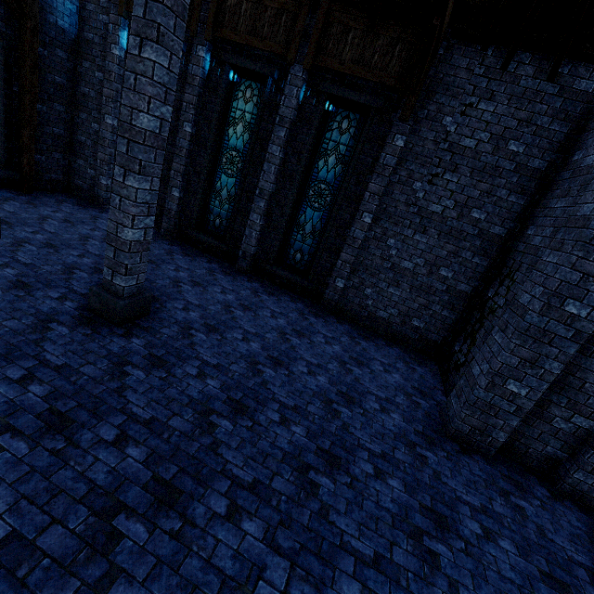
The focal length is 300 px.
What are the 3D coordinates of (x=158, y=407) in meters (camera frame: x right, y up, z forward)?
(-1.83, -1.47, 3.93)

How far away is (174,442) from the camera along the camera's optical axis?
11.7 feet

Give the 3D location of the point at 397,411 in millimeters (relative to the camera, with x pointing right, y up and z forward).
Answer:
(1909, -2172, 5629)

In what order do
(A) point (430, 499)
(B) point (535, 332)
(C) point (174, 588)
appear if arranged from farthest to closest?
(B) point (535, 332)
(A) point (430, 499)
(C) point (174, 588)

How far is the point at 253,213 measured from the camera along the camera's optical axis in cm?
891

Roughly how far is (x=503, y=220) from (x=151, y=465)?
27.5 feet

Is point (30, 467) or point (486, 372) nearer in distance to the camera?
point (30, 467)

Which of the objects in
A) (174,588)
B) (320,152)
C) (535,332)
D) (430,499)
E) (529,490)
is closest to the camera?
(174,588)

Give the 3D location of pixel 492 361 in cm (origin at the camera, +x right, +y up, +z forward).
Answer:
(328, -108, 498)

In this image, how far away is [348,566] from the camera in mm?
2990

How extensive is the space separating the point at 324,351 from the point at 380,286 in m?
2.80

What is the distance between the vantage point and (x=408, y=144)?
728cm

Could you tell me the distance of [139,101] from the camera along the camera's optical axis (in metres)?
4.01

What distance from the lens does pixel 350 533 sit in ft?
10.8

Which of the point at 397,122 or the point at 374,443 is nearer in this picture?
the point at 374,443

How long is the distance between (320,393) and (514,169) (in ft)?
21.8

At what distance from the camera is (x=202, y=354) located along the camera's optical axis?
17.2ft

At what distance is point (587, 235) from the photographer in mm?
4070

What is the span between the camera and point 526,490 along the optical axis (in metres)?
4.86

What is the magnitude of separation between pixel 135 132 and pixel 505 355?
6.49 m

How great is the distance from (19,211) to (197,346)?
7174 millimetres

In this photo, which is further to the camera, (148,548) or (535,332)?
(535,332)

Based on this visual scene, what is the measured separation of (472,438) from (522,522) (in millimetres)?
1250
